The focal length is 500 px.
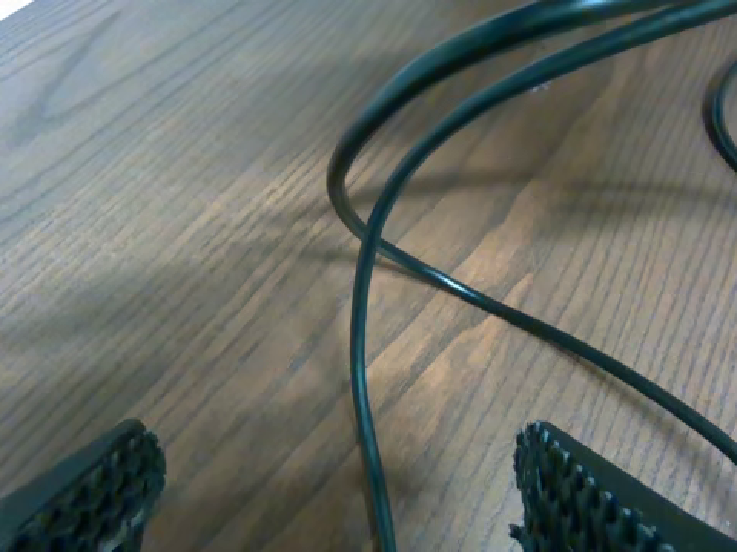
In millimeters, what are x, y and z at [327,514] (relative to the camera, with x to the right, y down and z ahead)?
(-12, 70, 146)

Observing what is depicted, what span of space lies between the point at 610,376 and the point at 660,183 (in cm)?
9.2

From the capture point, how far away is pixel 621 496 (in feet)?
0.23

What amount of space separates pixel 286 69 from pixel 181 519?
0.21m

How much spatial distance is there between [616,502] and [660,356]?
118 mm

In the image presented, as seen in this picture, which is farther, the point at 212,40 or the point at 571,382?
the point at 212,40

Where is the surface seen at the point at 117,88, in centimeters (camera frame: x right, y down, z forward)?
(-13.5, -10.1, 25.9)

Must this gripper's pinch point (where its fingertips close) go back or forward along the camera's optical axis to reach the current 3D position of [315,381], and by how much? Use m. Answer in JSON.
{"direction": "forward", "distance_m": 0.073}

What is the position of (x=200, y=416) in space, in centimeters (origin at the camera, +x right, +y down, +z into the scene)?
(-5.6, 4.7, 16.2)

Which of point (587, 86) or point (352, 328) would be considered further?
point (587, 86)

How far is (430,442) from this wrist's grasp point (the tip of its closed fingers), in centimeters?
6.9

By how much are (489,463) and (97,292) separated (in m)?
0.16

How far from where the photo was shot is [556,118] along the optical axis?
231 millimetres

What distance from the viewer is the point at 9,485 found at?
15.2cm

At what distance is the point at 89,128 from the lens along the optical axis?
9.55 inches

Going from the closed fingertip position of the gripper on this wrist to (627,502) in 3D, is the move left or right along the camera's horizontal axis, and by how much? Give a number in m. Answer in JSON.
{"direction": "right", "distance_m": 0.041}

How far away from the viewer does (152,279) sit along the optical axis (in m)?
0.19

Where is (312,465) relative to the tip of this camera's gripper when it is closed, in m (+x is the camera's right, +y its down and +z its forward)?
(-0.011, 0.025, 0.058)

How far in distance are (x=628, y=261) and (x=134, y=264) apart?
191 millimetres

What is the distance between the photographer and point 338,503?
5.80 inches

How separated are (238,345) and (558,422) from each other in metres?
0.11

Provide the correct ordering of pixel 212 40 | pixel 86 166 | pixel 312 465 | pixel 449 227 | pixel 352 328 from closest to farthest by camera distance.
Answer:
pixel 312 465 → pixel 352 328 → pixel 449 227 → pixel 86 166 → pixel 212 40

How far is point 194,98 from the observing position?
0.25m

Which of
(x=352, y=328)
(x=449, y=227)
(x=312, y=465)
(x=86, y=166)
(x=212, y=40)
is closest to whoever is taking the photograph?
(x=312, y=465)

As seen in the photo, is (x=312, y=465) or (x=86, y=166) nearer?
(x=312, y=465)

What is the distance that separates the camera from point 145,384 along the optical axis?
0.17 meters

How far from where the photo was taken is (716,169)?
8.33 inches
